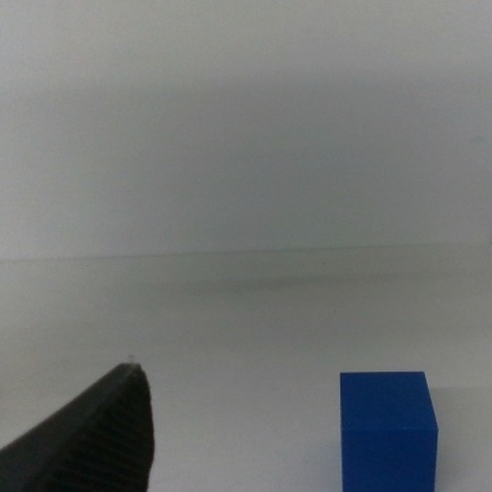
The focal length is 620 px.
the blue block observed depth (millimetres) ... 316
